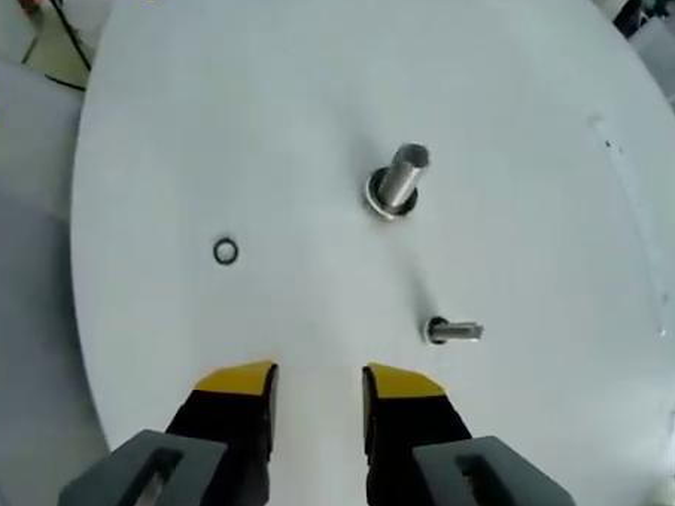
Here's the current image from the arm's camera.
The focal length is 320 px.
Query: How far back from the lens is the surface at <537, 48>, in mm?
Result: 305 millimeters.
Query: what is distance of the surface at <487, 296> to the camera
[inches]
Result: 8.3 inches.
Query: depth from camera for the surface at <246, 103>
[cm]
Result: 22.8 centimeters.
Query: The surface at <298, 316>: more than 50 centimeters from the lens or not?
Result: No.
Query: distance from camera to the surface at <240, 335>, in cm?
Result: 18.7 centimeters.
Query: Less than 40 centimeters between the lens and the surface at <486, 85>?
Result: Yes.
